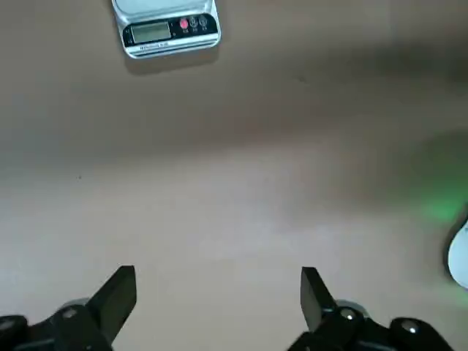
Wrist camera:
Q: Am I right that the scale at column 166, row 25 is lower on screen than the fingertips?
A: No.
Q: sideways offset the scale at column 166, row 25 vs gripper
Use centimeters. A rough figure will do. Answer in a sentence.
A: Centering the tool tip on the scale at column 166, row 25 calls for a sideways translation of 10 centimeters left.
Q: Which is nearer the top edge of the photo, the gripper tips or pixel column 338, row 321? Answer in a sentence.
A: The gripper tips are closer to the top edge than pixel column 338, row 321.
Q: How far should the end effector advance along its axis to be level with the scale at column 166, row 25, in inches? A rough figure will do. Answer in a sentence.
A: Moving straight along its axis, the tool tip reaches the level of the scale at column 166, row 25 after 12 inches.
